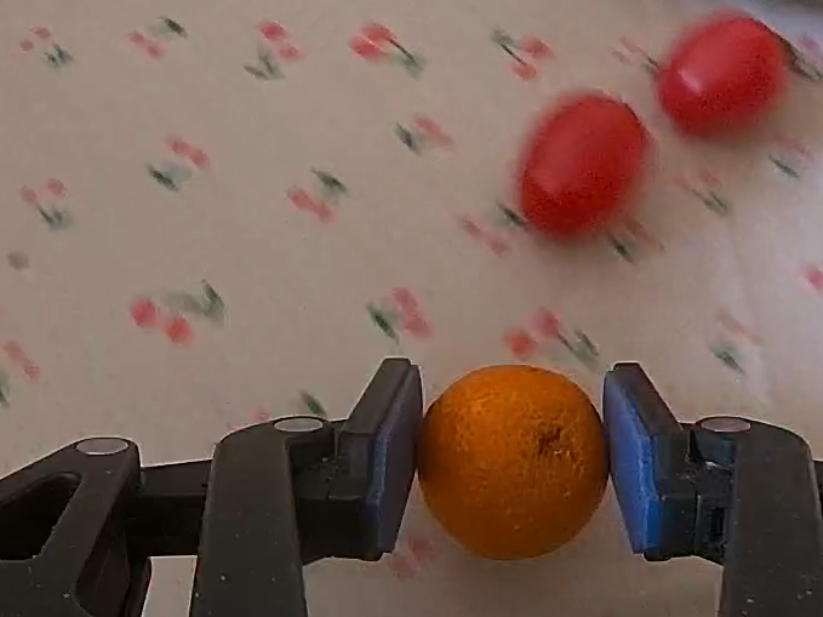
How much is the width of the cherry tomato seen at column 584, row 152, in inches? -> To grasp the cherry tomato seen at column 584, row 152, the gripper must open about 1.0 in.
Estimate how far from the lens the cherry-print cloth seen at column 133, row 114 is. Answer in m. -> Along the camera's viewing axis, the cherry-print cloth seen at column 133, row 114 is 0.205 m out.
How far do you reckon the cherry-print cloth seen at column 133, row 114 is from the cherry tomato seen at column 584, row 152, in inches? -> Measured point to point, the cherry-print cloth seen at column 133, row 114 and the cherry tomato seen at column 584, row 152 are 4.2 in apart.
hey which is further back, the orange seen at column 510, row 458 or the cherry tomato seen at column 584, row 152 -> As for the orange seen at column 510, row 458 and the cherry tomato seen at column 584, row 152, the farther away is the cherry tomato.
